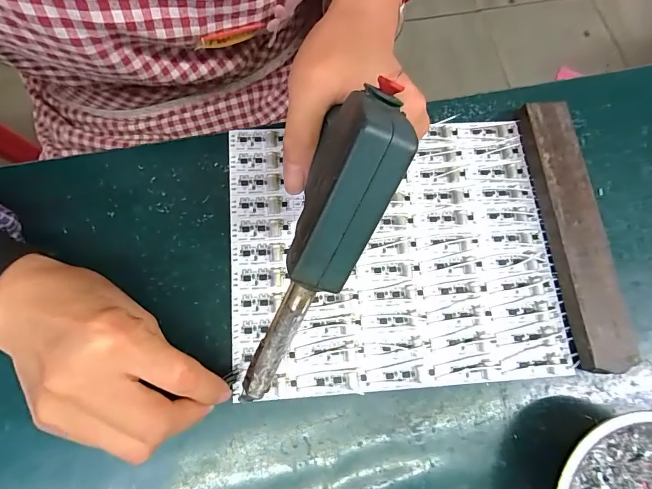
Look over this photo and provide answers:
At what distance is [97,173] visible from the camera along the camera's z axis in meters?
0.287

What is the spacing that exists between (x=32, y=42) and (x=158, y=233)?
0.424 ft

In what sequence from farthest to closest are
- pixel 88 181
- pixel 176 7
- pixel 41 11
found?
pixel 88 181, pixel 176 7, pixel 41 11

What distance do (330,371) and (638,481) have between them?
20.0 cm

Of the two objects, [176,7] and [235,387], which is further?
[235,387]

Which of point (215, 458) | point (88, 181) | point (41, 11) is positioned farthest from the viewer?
point (88, 181)

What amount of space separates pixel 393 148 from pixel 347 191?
2.5 cm

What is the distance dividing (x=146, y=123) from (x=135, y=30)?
0.162 m

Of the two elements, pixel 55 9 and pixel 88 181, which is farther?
pixel 88 181

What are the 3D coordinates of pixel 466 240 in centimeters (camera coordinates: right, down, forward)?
(10.3, -0.3, 29.1)

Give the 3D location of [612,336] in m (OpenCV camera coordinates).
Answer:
(0.189, 0.061, 0.261)

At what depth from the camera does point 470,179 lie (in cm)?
30.7

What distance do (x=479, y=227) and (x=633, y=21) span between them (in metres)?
1.513

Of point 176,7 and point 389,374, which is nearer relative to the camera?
point 176,7

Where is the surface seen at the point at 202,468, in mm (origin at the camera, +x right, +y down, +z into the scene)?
(-77, 139, 241)

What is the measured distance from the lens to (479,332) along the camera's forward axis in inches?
10.69

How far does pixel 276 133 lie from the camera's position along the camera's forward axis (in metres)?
0.302

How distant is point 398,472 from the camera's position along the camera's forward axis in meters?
0.247

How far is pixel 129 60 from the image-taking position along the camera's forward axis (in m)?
0.237

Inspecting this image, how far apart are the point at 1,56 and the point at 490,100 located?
35.4 centimetres

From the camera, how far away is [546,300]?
0.923ft

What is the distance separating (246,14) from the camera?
0.237m

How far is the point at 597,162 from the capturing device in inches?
12.62
